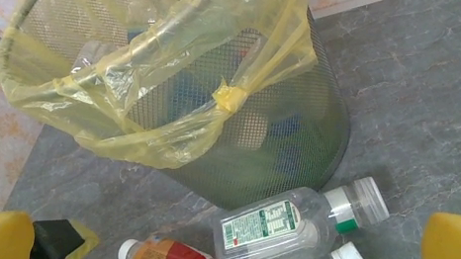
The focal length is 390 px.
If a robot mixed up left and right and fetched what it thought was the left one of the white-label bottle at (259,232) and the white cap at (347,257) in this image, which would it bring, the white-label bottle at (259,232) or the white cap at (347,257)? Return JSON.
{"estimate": "the white cap"}
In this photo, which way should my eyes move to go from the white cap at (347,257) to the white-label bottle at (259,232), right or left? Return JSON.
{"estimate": "left"}
